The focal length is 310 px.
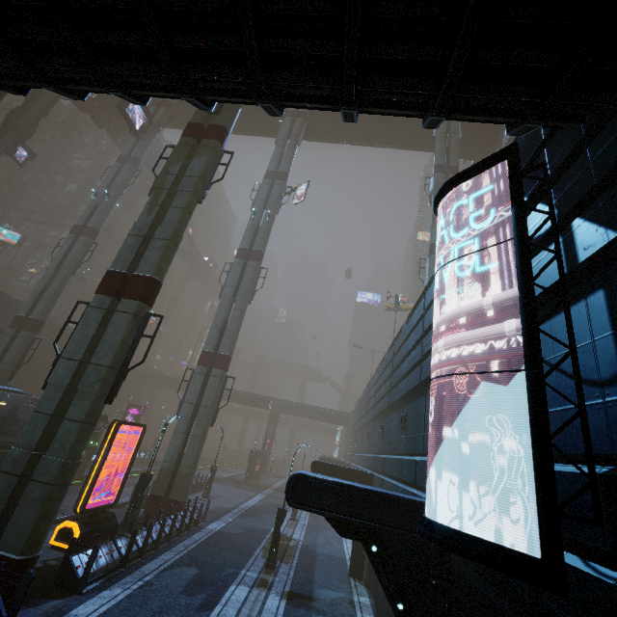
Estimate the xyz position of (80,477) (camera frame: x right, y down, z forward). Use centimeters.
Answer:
(-1930, 1432, 2611)

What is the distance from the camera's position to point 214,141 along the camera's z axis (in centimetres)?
1519

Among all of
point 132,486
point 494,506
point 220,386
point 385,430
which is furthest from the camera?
point 132,486

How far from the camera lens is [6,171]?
59500mm

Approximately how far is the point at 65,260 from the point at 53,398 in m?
21.0

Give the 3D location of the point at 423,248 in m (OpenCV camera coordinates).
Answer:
(25.98, -13.59, 69.56)

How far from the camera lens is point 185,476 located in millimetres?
18656

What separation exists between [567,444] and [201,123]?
18.5 m

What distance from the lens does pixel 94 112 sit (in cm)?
4212

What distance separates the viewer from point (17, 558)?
8375mm

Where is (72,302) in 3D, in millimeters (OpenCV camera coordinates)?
(-35266, -938, 46156)

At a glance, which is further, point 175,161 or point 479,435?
point 175,161

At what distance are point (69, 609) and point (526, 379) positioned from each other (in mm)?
13242

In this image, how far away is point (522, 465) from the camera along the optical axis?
4621mm

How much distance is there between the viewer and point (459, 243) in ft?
25.6

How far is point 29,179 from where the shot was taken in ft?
181

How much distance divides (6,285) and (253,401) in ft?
149

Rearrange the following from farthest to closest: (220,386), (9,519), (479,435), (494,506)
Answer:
(220,386), (9,519), (479,435), (494,506)

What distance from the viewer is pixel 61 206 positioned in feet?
175

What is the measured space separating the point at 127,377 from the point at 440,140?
58290 millimetres

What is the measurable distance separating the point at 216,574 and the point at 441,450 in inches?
446

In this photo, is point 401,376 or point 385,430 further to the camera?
point 385,430
